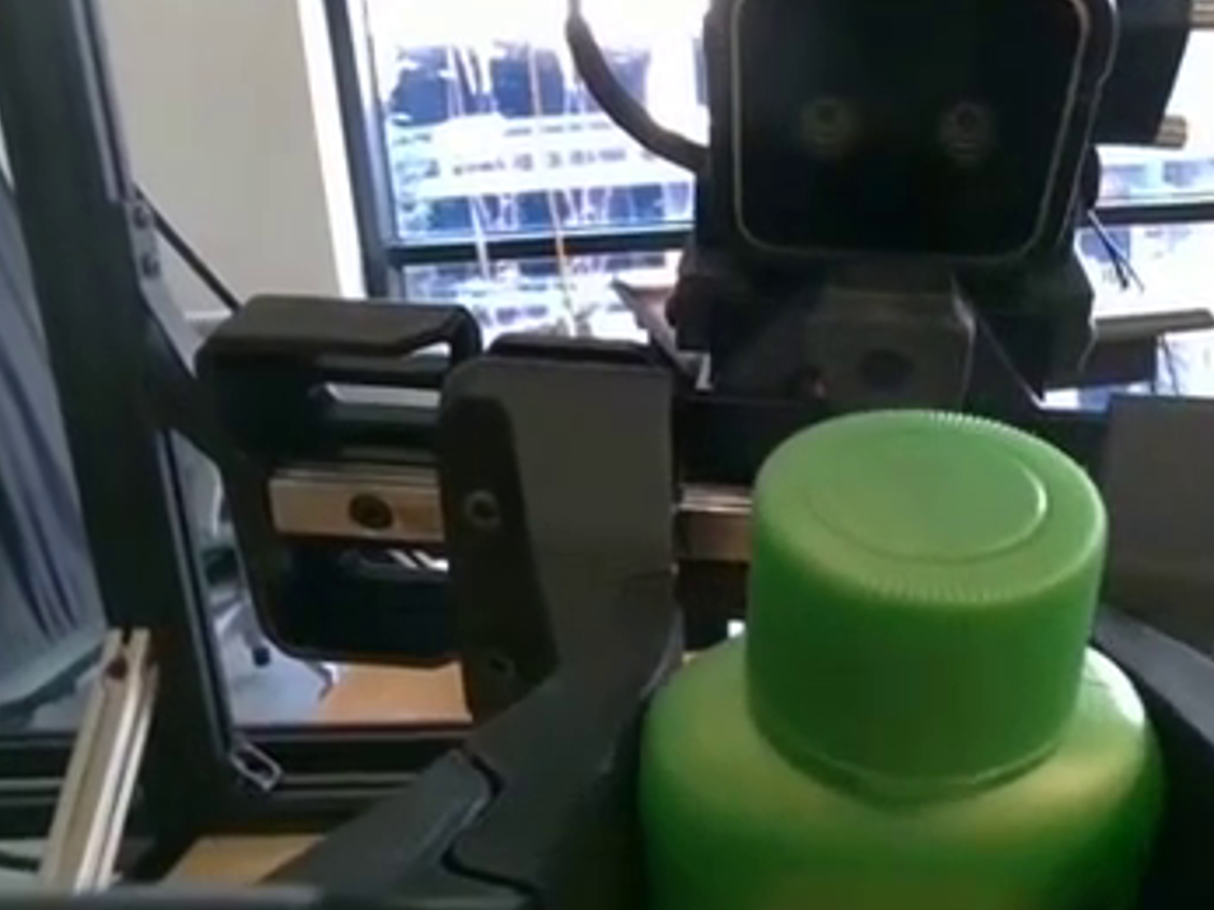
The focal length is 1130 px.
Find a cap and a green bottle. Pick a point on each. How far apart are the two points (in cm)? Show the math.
Cap: pixel (928, 519), depth ≈ 6.6 cm
Green bottle: pixel (904, 747), depth ≈ 6.6 cm
Offset in the image plane ≈ 1.3 cm
Depth offset = 6.6 − 6.6 = 0.0 cm
Straight-line distance = √(offset in the image plane² + depth offset²) = √(1.3² + 0.0²) = 1.3 cm
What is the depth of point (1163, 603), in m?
0.13
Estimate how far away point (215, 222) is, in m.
2.97
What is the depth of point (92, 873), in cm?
46.4
